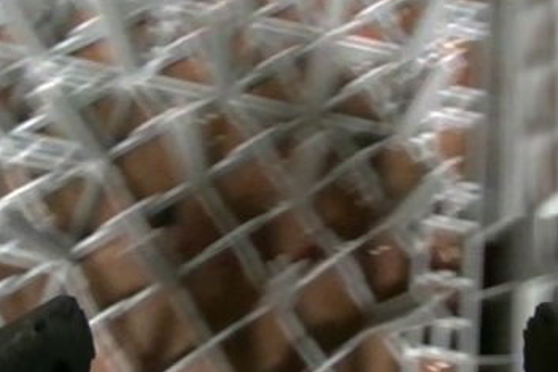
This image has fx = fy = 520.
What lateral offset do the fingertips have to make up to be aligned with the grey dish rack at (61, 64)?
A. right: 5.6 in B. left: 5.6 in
B. left: 5.6 in
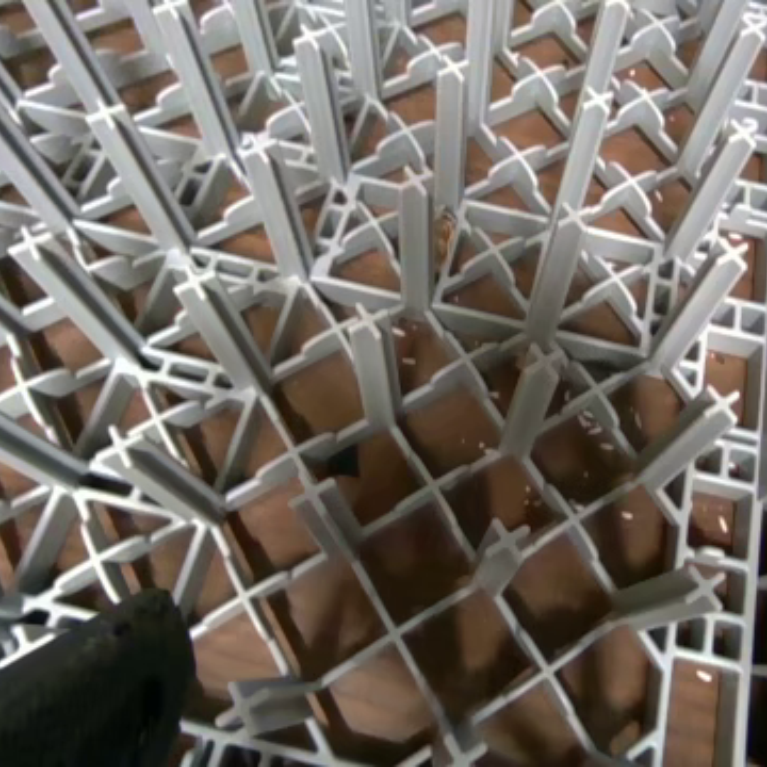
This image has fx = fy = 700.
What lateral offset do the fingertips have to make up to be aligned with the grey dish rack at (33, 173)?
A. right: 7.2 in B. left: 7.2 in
B. left: 7.2 in
